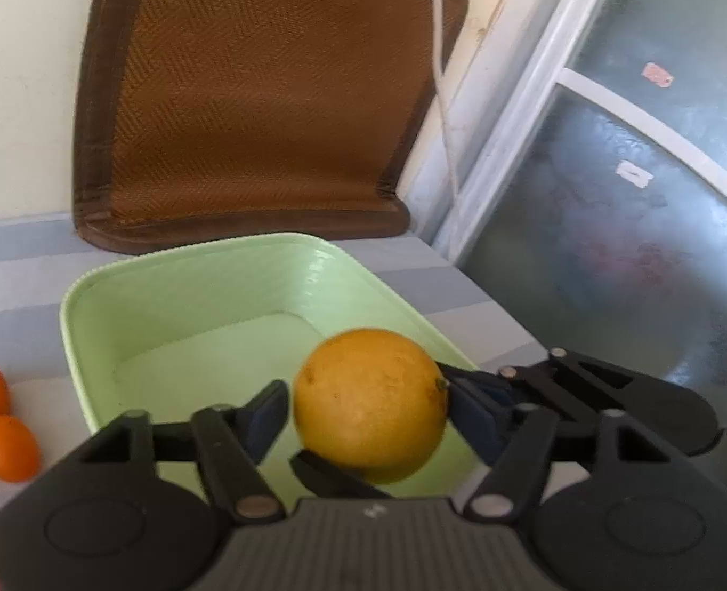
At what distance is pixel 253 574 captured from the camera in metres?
0.044

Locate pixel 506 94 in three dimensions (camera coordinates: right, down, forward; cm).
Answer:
(17.8, -25.4, 43.2)

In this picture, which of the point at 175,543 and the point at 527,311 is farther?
the point at 527,311

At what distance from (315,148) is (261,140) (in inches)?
2.57

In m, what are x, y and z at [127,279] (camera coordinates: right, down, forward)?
(-0.119, -0.008, 0.175)

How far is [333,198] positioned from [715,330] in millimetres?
461

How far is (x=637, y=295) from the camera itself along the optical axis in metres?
0.370

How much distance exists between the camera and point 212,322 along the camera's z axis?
0.755 feet

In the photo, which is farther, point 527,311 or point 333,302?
point 527,311

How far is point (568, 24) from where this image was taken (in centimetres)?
34.2

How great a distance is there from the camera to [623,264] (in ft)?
1.237

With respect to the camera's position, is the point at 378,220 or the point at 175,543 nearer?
the point at 175,543

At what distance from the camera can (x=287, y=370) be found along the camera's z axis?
0.231 m

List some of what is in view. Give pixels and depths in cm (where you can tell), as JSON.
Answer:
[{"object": "frosted glass door", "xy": [658, 206]}, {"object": "pale green basin", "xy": [98, 302], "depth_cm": 16.3}, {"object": "grey-and-white striped tablecloth", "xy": [2, 270]}, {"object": "large yellow citrus fruit", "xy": [370, 404], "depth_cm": 13.0}]

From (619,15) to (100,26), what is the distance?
0.517 meters

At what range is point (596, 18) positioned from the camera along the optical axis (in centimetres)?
32.5

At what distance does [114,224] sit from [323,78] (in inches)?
9.11

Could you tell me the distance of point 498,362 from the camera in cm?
31.4
